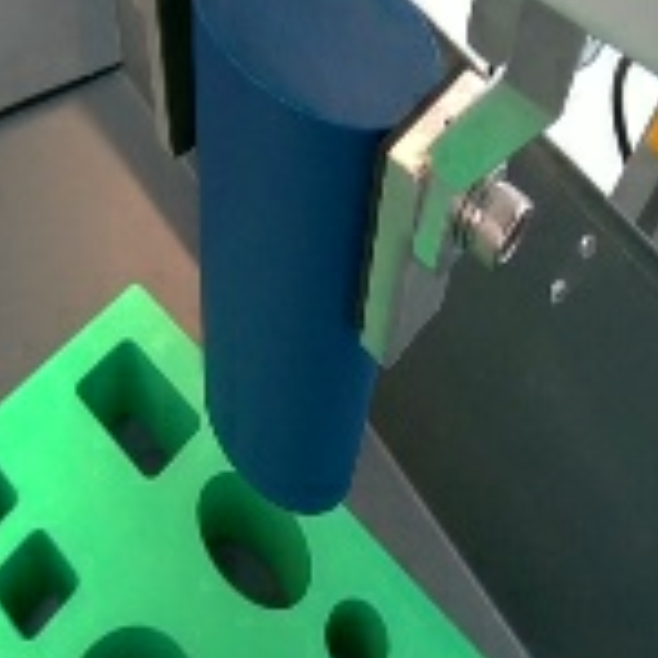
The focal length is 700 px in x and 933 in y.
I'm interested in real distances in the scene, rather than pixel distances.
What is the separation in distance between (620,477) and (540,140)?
113 millimetres

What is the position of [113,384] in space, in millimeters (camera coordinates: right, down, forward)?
(-108, 21, 338)

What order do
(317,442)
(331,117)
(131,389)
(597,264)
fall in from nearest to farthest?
(331,117) < (317,442) < (597,264) < (131,389)

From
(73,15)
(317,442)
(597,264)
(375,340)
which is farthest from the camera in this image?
(73,15)

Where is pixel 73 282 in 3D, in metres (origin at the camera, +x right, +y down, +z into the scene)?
(-0.151, -0.021, 0.397)

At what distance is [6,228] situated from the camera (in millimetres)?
405

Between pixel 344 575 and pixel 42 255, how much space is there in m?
0.236

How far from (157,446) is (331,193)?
25.7 centimetres

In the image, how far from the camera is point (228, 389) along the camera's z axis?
16.8 centimetres

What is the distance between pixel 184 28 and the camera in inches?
5.68

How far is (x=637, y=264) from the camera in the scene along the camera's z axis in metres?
0.288

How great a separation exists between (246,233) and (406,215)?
0.034 metres

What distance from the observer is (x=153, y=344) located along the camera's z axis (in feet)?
1.078

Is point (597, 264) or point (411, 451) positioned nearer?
point (597, 264)

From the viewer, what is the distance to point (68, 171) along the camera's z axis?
0.438 meters

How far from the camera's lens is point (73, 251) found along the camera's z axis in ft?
1.337

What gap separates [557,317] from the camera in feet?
1.030

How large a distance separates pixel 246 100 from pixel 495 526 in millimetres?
270

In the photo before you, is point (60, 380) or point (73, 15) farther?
point (73, 15)

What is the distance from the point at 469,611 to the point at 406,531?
0.042m

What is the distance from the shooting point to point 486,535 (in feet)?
1.164

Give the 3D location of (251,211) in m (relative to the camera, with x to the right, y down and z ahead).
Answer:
(-0.015, -0.017, 0.133)

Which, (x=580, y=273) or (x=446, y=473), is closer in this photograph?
(x=580, y=273)
